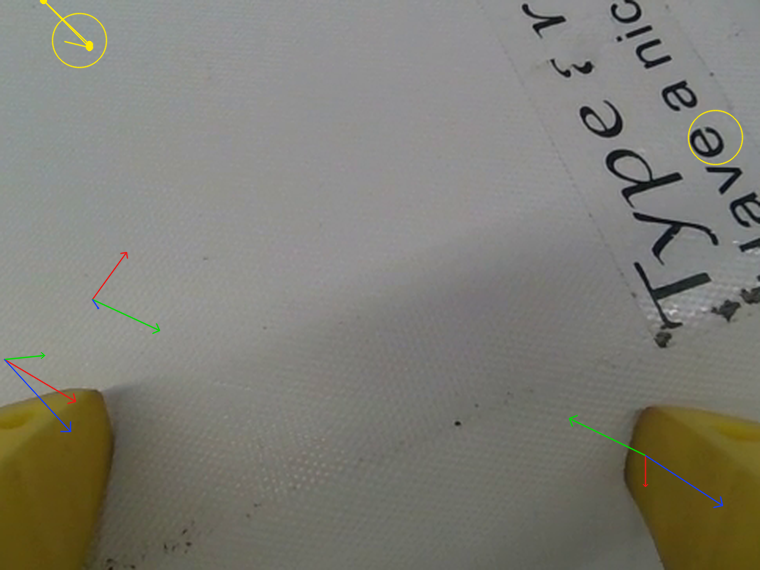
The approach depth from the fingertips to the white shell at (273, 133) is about 5 centimetres.
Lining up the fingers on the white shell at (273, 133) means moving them 2 centimetres left and 3 centimetres up.
